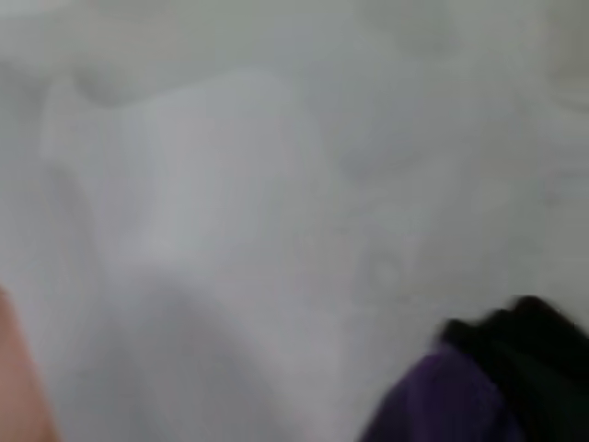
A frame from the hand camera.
In this image, the depth of point column 506, row 58 is roughly 24.4 centimeters.
Point column 196, row 25 is at a depth of 28.7 centimeters.
Of point column 400, row 169 and point column 98, row 180, the lower depth value goes to point column 400, row 169.
Point column 561, row 149 appears at a camera distance of 22.9 centimeters.
From point column 561, row 149 to point column 196, row 25 it is 18.4 centimeters.
Looking through the camera, point column 127, row 168 is about 28.2 centimeters away.
Looking through the camera, point column 325, row 138 is about 25.8 centimeters away.
